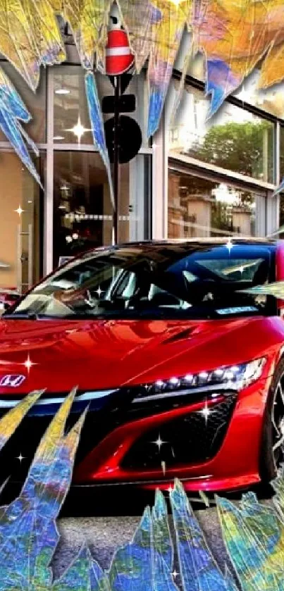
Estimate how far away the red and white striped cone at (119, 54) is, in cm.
353.1
